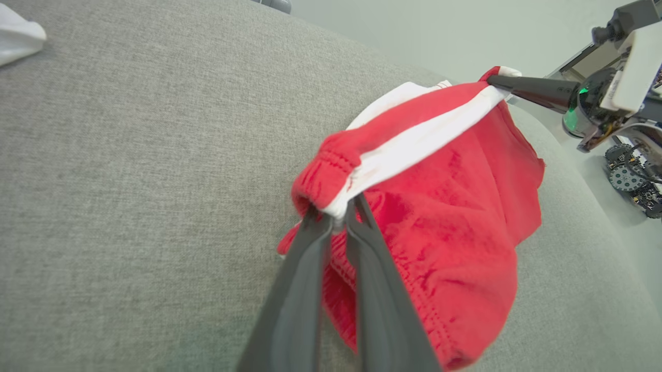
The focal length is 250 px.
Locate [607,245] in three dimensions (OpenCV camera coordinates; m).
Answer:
(0.405, 0.099, 0.350)

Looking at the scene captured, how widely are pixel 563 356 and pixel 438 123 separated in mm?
221

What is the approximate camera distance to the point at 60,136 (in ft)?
0.365

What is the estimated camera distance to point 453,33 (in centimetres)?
67.4

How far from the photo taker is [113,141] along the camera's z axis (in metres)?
0.120

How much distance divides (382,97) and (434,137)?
0.260 ft

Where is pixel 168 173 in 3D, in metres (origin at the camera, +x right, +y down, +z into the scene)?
(-0.082, -0.002, 0.125)

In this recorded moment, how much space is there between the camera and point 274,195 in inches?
5.69

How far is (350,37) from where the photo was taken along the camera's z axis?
631mm

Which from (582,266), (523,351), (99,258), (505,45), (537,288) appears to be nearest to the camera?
(99,258)

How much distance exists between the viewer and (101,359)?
0.086 m

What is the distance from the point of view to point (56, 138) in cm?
11.0

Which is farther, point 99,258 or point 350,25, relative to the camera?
point 350,25

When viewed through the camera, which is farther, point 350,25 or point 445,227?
point 350,25

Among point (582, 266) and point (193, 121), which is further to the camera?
point (582, 266)

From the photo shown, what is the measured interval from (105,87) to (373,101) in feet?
0.632

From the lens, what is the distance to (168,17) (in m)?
0.178

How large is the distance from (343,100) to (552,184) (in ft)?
1.099

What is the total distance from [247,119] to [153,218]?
7.9 centimetres

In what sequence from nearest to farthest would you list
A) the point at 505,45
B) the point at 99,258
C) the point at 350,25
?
the point at 99,258
the point at 350,25
the point at 505,45

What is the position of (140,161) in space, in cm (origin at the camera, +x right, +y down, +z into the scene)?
(-9.4, -0.8, 12.2)

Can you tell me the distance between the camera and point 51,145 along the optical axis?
108mm

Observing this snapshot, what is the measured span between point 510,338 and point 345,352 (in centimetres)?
13.6
